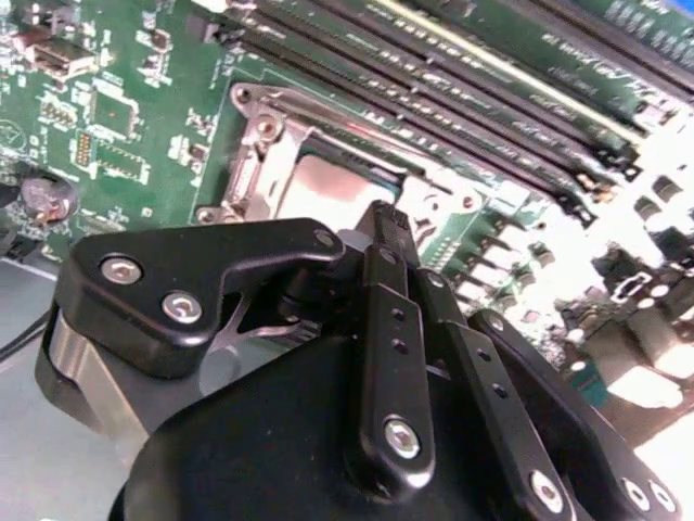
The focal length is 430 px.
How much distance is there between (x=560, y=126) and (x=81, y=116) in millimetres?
179

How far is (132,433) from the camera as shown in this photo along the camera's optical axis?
64 millimetres

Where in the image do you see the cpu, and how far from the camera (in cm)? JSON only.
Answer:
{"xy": [331, 190], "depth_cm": 16.5}

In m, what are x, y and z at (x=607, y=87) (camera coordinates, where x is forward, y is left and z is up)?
(0.143, -0.088, 0.057)

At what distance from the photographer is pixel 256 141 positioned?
0.16 m

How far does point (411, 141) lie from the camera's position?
159 mm

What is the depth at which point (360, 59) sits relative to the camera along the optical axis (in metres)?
0.14

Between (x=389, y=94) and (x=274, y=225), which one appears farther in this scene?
(x=389, y=94)

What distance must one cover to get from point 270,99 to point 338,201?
45 mm

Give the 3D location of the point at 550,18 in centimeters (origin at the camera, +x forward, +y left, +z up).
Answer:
(12.6, -6.0, 7.1)

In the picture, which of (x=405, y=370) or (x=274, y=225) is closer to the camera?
(x=405, y=370)

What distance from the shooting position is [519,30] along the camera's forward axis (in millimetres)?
136

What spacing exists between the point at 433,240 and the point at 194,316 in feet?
0.41

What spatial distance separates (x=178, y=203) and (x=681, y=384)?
0.22 meters

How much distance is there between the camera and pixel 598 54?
5.16 inches

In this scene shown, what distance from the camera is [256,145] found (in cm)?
16.2

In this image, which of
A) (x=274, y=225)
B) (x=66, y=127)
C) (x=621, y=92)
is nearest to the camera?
(x=274, y=225)

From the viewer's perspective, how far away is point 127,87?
158 mm
